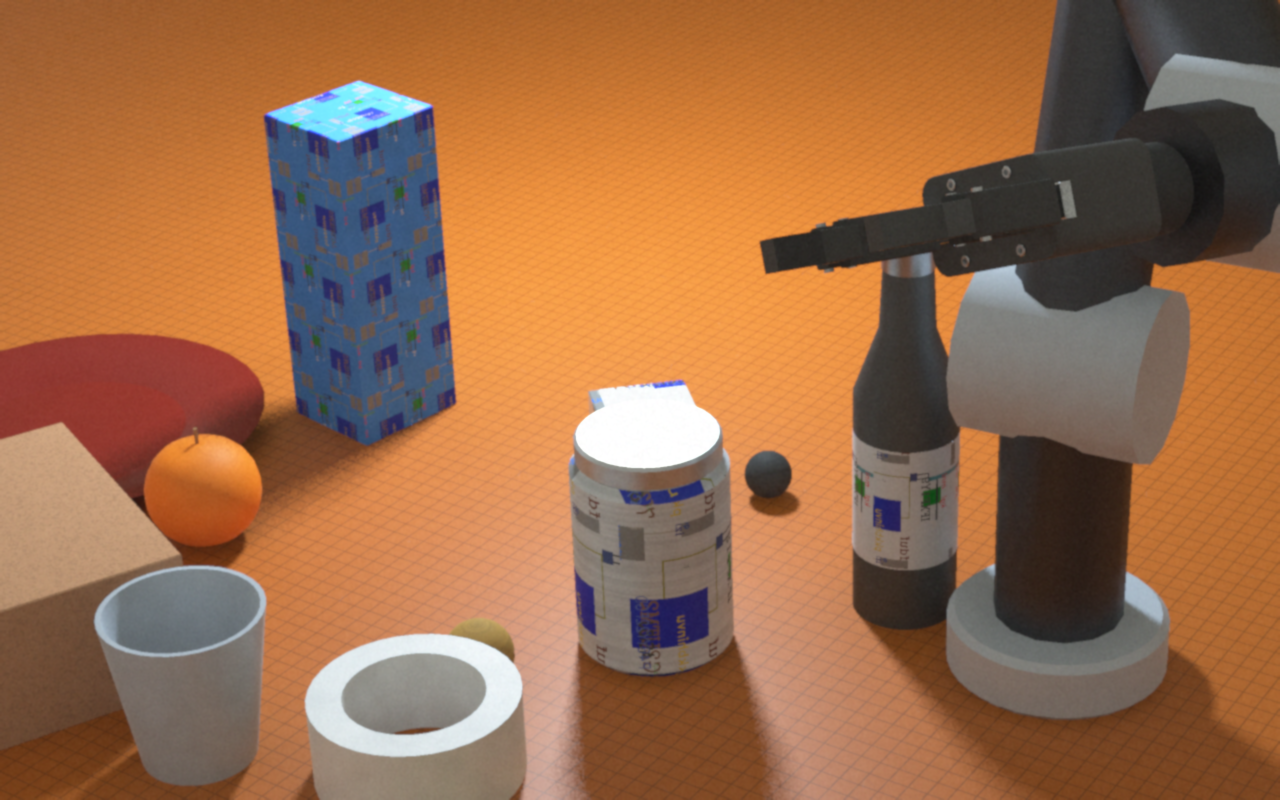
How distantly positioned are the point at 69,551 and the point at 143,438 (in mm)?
294

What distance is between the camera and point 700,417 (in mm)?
1396

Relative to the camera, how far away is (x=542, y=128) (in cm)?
216.1

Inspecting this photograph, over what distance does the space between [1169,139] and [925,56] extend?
119.6cm

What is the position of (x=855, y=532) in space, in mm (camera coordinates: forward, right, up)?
(1438, 122, -75)

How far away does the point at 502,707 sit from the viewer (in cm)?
130.3

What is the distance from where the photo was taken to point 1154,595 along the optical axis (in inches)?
55.12

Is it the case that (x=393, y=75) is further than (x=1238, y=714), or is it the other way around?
(x=393, y=75)

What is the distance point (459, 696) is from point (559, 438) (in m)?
0.336

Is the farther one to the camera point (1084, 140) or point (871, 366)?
point (871, 366)

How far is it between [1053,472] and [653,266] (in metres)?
0.635

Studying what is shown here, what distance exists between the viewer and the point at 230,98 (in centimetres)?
225.5

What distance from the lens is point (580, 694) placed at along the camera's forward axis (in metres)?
1.397

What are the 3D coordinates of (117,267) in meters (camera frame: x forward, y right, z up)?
(1.935, -0.400, 0.101)

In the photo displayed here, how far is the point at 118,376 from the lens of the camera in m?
1.755

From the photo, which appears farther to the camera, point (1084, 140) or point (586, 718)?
point (586, 718)

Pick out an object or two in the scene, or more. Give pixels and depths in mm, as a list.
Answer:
- jar (652, 537): 1361 mm
- cup (194, 691): 1297 mm

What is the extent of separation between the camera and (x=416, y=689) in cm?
136.2
